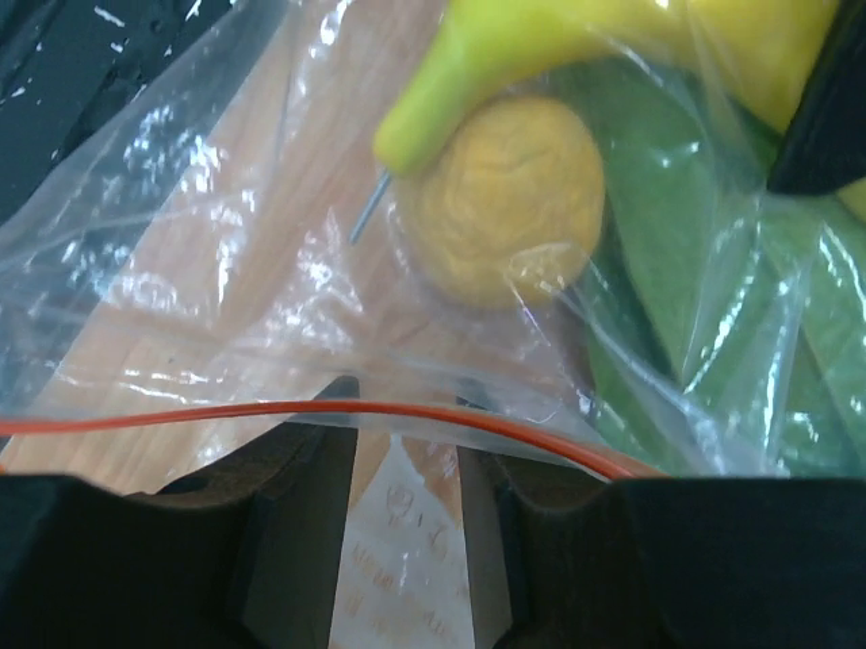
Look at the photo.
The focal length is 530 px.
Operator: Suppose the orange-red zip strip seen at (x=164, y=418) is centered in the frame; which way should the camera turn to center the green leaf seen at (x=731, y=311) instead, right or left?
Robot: Right
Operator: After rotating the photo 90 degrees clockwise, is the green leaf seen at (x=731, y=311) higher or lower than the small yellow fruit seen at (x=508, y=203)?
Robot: Lower
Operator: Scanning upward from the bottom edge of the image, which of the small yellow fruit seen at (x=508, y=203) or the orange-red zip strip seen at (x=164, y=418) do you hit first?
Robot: The orange-red zip strip
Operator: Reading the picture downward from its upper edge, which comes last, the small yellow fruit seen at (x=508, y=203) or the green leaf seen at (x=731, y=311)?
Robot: The green leaf
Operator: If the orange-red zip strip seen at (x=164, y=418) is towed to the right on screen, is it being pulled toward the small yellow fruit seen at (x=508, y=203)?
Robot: Yes
